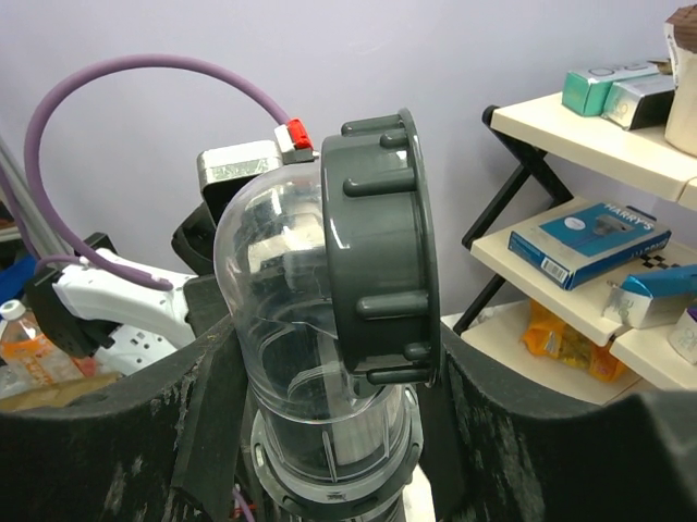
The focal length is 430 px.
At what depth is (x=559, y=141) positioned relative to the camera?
1.502 feet

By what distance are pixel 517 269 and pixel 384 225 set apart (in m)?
0.556

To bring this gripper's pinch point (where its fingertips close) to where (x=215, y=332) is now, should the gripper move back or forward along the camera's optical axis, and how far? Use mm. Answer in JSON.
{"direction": "back", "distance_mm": 29}

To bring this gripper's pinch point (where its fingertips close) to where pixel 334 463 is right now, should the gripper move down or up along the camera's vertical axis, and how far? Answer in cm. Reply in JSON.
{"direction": "down", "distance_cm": 4.4}

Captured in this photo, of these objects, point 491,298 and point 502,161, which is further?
point 491,298

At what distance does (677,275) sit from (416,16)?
0.450m

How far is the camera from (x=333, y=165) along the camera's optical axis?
9.3 centimetres

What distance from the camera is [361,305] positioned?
8.7 cm

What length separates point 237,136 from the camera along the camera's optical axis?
1.997ft

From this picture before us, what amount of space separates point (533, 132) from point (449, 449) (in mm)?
471

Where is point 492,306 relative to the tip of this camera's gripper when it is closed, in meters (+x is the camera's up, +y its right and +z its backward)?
(-0.066, 0.289, -0.706)

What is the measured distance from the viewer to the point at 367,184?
89 mm

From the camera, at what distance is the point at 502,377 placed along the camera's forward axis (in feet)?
0.284

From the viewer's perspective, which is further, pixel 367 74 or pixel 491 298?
pixel 491 298

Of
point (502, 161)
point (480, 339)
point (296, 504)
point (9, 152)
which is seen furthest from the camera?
point (480, 339)

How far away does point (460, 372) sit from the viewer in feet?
0.293

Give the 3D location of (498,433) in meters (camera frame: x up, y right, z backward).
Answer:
(-0.024, 0.021, -0.060)

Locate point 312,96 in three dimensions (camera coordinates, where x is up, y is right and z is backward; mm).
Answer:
(231, -55, -590)

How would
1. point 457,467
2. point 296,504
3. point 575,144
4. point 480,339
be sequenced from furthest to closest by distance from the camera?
1. point 480,339
2. point 575,144
3. point 296,504
4. point 457,467

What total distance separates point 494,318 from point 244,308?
765 millimetres

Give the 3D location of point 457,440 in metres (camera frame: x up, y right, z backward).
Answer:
(-0.035, 0.021, -0.083)

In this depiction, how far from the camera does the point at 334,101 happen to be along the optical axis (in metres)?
0.599

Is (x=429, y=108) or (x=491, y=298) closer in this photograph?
(x=429, y=108)

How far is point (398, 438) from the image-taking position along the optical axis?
0.479 ft

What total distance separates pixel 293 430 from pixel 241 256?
0.188ft

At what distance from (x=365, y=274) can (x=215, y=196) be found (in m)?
0.144

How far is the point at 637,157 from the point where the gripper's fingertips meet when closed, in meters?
0.400
